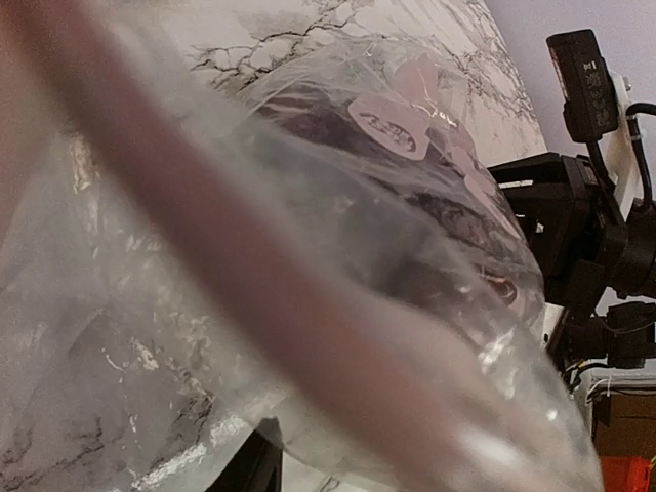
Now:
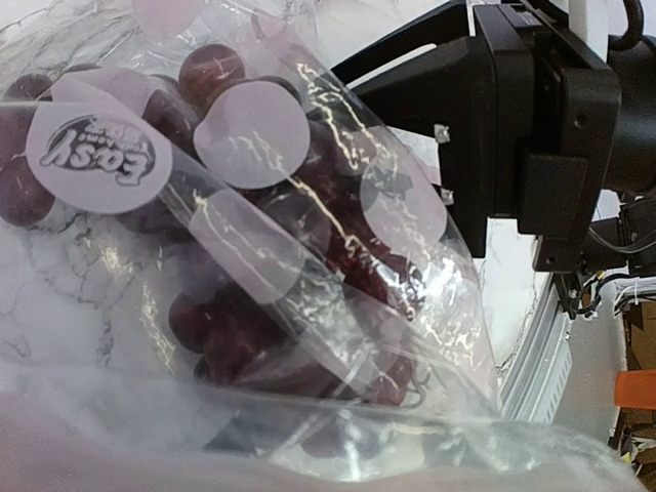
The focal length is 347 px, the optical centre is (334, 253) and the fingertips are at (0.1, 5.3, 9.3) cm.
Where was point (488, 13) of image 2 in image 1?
[571, 166]
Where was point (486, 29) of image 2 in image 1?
[571, 180]
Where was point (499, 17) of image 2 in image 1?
[576, 172]
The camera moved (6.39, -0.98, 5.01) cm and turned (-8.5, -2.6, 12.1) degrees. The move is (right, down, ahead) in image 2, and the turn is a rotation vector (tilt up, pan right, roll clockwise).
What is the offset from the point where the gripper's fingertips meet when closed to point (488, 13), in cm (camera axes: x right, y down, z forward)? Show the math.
Same point in image 1: (571, 166)
Lens distortion: too large to triangulate
Depth by eye ≈ 8.5 cm
Right of the camera ≈ 4.9 cm
Down from the camera ≈ -7.7 cm
Offset = (right, down, depth) - fingertips = (4.9, -7.7, 8.5) - (0.1, 5.3, 9.3) = (4.8, -13.0, -0.8) cm
Between the fingers? no
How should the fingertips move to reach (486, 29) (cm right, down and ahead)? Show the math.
Same point in image 1: (571, 180)
Lens distortion: too large to triangulate
Depth by eye ≈ 7.4 cm
Right of the camera ≈ 4.1 cm
Down from the camera ≈ -6.0 cm
Offset = (right, down, depth) - fingertips = (4.1, -6.0, 7.4) - (0.1, 5.3, 9.3) = (4.0, -11.3, -1.9) cm
Between the fingers? no
